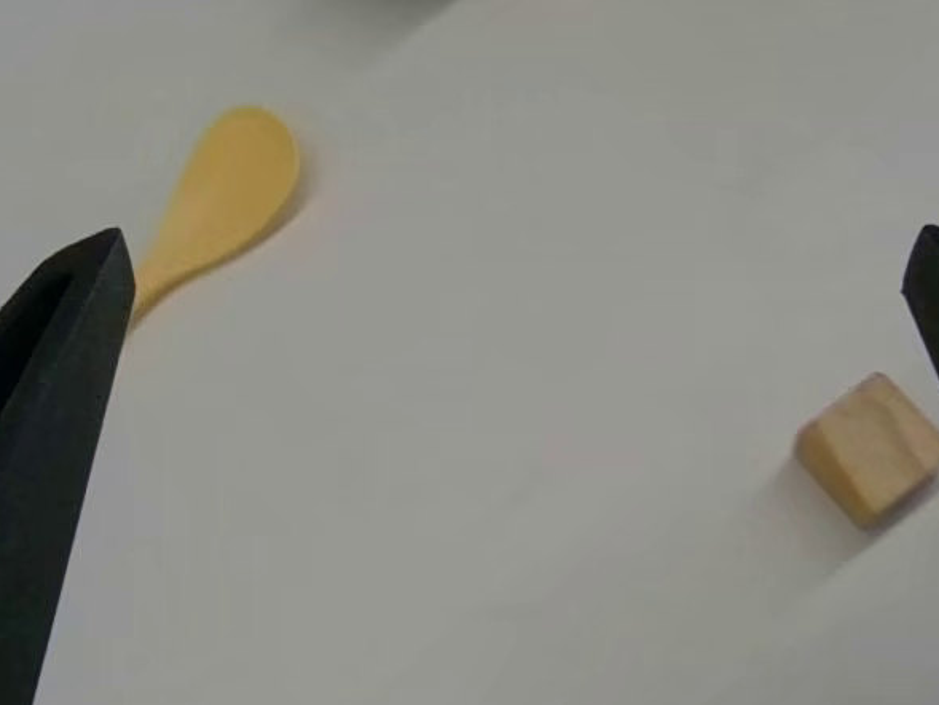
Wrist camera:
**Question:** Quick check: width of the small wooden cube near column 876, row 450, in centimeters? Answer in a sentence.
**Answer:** For the small wooden cube near column 876, row 450, the width is 2.9 centimeters.

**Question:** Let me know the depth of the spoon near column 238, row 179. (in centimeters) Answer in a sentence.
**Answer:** Looking through the camera, the spoon near column 238, row 179 is about 32.7 centimeters away.

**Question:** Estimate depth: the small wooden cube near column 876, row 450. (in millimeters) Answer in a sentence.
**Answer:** The range from the camera to the small wooden cube near column 876, row 450 is 237 millimeters.

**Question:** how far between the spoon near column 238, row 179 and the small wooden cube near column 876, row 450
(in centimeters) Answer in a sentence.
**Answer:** The 3D distance between the spoon near column 238, row 179 and the small wooden cube near column 876, row 450 comes to 20.3 centimeters.

